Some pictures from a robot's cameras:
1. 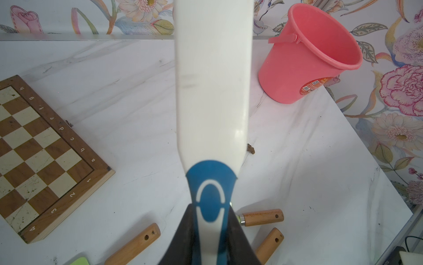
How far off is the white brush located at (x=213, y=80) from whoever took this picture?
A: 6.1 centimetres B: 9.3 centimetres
A
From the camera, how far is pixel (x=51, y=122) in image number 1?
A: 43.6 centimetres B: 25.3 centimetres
B
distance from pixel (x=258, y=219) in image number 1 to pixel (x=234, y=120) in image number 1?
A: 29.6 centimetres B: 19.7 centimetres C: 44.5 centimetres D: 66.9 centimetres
A
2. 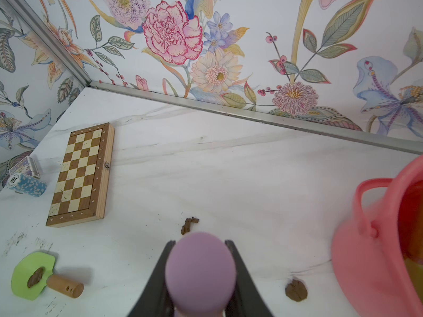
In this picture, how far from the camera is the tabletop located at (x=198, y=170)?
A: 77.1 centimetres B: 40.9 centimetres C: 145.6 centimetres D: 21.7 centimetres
B
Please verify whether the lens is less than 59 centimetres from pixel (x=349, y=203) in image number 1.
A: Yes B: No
A
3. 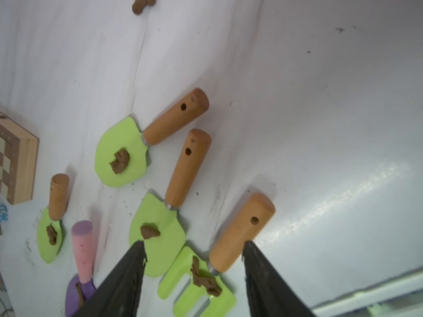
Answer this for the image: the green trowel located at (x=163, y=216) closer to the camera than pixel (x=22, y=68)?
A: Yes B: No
A
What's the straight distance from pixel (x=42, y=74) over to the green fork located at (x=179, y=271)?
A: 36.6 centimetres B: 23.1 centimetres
A
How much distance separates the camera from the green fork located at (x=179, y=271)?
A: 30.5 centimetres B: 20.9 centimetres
B
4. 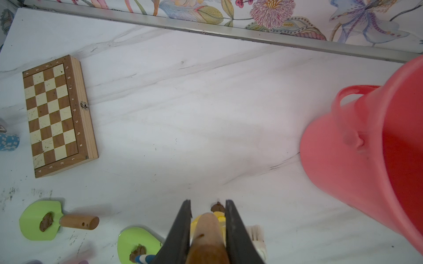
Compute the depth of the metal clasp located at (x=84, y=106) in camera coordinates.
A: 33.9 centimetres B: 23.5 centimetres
A
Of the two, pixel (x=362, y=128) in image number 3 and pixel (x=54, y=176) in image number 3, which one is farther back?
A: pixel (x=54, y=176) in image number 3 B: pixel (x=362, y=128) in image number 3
A
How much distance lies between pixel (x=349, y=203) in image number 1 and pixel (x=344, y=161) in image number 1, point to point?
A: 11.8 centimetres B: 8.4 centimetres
A
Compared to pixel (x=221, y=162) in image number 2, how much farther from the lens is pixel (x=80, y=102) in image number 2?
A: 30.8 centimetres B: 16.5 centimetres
B
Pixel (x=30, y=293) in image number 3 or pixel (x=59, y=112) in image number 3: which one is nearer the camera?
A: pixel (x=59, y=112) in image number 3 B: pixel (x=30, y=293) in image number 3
A
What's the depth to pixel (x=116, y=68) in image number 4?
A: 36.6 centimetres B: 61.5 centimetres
A
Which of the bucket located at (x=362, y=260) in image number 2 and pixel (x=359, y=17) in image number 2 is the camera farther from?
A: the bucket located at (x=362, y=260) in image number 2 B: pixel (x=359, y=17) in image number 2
B
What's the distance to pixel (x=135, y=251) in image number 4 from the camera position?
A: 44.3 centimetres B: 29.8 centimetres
B
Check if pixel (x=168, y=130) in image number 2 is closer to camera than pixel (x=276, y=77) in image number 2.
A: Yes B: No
B
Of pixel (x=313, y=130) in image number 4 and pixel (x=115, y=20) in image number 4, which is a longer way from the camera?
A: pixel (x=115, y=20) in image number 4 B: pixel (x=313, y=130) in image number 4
A
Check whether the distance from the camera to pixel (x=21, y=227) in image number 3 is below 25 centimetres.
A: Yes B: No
B
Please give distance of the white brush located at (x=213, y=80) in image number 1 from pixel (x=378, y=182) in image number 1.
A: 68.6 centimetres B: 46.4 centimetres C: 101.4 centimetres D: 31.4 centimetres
A
